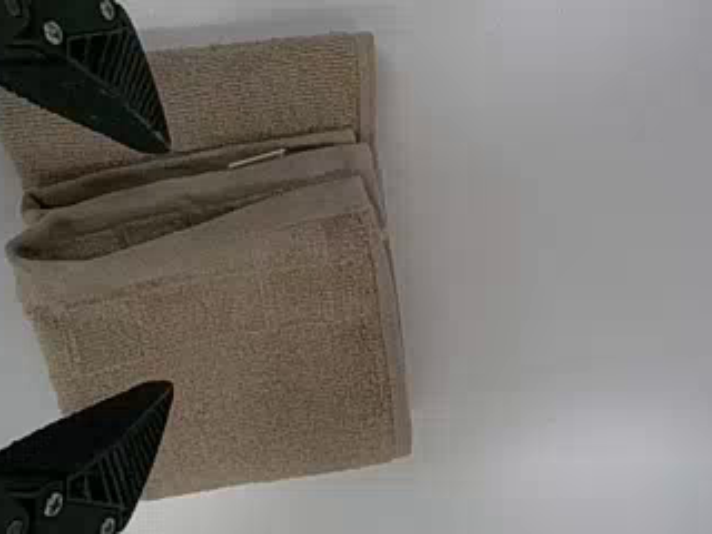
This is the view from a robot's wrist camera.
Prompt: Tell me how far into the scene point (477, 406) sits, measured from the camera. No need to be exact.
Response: The camera is 295 mm from point (477, 406).

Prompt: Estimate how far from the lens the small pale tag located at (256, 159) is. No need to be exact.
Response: 228 mm or so.

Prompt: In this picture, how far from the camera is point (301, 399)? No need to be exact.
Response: 249 mm, roughly.

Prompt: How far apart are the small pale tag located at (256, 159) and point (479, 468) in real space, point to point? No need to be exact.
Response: Straight line: 231 mm.

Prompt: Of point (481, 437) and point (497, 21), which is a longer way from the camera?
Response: Point (481, 437) is deeper.

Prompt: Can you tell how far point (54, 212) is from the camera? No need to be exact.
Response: Estimated at 212 mm.

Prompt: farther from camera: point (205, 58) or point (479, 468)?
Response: Looks like point (479, 468).

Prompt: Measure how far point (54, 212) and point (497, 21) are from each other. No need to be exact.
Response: Roughly 233 mm.

